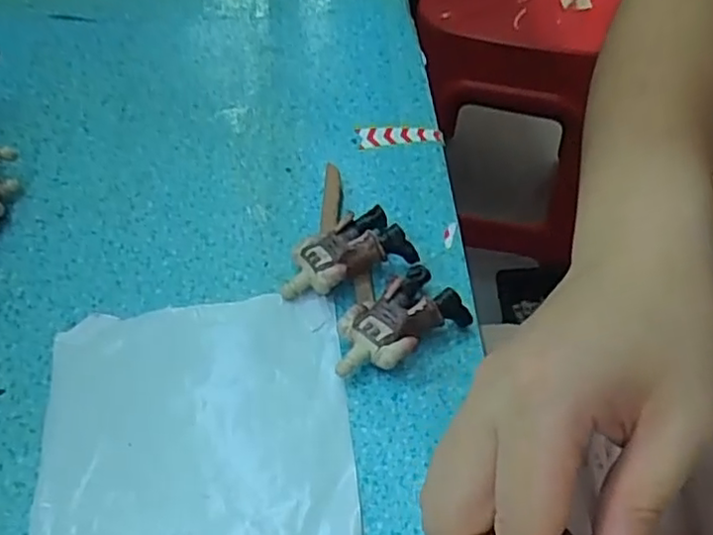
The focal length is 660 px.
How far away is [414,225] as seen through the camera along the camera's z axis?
0.326 m

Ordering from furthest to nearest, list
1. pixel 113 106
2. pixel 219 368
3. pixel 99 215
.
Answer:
1. pixel 113 106
2. pixel 99 215
3. pixel 219 368

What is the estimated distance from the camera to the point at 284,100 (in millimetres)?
377

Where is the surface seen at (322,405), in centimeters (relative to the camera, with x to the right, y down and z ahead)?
(-1.3, 5.8, 26.8)

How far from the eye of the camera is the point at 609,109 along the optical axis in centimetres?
30.0

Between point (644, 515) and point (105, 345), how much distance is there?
0.729 feet

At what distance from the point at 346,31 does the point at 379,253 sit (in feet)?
0.593

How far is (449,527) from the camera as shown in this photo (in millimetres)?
182

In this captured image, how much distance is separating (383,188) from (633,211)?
0.467 ft

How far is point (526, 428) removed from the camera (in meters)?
0.174

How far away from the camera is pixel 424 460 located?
0.254 metres

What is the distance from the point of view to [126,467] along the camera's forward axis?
25.1cm

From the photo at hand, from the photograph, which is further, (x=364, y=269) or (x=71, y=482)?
(x=364, y=269)

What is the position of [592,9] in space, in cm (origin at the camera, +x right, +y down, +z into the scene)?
(33.5, -35.9, 93.6)

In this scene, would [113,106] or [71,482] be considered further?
[113,106]

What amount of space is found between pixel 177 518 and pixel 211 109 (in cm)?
22.3

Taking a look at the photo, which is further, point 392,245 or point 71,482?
point 392,245

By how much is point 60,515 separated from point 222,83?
24.4 cm

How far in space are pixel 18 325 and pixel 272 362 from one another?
4.43 inches

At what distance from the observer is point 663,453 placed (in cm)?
17.7

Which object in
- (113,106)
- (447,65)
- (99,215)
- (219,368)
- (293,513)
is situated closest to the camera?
(293,513)

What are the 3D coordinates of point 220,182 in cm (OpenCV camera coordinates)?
(-6.8, -4.2, 34.2)

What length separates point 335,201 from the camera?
1.079ft
